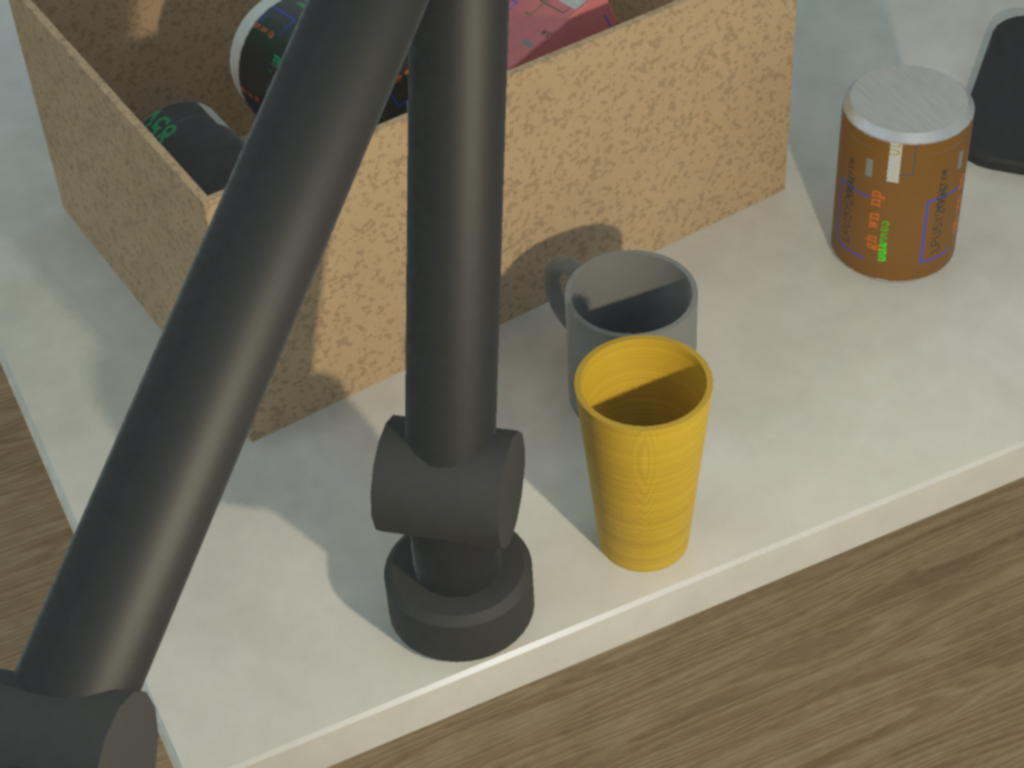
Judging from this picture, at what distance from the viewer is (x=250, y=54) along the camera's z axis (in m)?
1.097

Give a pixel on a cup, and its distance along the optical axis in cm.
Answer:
[643,458], 93.0 cm

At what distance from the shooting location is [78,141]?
1134 mm

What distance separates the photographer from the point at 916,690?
5.731 feet

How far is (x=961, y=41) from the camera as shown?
1.330m

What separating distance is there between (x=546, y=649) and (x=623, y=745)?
30.33 inches

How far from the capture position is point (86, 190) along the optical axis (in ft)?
3.835

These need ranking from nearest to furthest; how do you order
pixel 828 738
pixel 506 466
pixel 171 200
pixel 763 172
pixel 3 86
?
pixel 506 466
pixel 171 200
pixel 763 172
pixel 3 86
pixel 828 738

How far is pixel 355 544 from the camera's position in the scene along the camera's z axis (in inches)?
40.31

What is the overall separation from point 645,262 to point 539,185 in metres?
0.077

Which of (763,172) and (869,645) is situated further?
(869,645)

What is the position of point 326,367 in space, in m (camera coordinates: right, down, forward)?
(-0.104, -0.009, 1.081)

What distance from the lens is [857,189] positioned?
1.116 meters

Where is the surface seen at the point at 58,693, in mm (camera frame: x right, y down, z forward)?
(-156, 106, 665)

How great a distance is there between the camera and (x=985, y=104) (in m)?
1.260

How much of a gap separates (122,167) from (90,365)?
0.130 metres

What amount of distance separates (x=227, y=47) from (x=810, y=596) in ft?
2.822

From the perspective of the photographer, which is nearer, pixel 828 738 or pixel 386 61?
pixel 386 61
